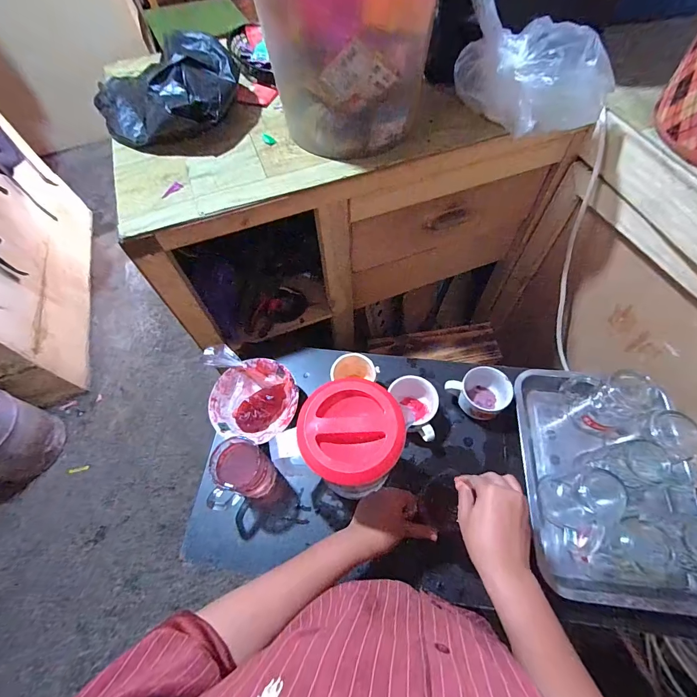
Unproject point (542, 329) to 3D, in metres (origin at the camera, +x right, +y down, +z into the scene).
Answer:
(0.499, -0.049, 0.944)

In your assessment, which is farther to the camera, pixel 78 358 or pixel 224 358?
pixel 78 358

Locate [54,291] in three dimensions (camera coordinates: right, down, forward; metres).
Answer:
(-1.305, -0.253, 1.629)

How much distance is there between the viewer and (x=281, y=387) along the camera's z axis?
675 millimetres

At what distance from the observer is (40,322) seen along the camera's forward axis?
145.7 cm

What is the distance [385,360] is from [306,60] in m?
0.478

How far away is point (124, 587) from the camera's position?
1263 millimetres

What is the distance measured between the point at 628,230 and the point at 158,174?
2.579 ft

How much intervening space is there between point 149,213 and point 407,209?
421 millimetres

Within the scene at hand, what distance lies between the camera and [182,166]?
22.85 inches

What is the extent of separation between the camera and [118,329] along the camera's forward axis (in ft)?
5.765

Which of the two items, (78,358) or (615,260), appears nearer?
(615,260)

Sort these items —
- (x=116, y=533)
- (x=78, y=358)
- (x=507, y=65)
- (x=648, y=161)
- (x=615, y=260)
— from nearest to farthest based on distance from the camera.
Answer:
(x=507, y=65)
(x=648, y=161)
(x=615, y=260)
(x=116, y=533)
(x=78, y=358)

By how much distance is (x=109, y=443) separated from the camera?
4.868 ft

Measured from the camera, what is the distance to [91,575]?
4.292ft

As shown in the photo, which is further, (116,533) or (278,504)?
(116,533)

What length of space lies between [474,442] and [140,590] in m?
1.279

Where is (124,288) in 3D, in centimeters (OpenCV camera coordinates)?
(-110.4, -29.4, 180.9)

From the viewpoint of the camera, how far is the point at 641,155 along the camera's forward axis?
1.898 ft

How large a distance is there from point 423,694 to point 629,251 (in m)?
0.745

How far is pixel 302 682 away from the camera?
219 millimetres

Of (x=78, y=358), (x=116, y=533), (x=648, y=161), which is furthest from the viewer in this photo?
(x=78, y=358)

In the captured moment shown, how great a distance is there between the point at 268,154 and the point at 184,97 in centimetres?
14.6
